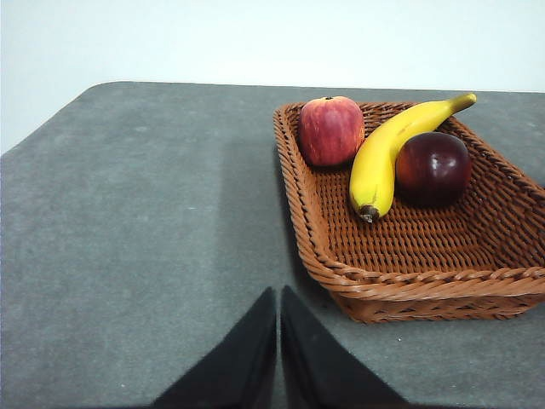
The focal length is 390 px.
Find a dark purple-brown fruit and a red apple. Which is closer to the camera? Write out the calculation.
Dark purple-brown fruit: at (434, 161), depth ≈ 33.1 cm
Red apple: at (332, 128), depth ≈ 37.8 cm
Compare the depths: 33.1 < 37.8
Closer: dark purple-brown fruit
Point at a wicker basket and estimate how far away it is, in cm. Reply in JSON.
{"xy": [468, 259], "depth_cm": 30.6}
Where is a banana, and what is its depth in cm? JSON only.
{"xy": [373, 166], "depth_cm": 34.6}
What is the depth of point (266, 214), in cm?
36.5
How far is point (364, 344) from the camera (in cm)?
24.7
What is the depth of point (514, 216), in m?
0.302
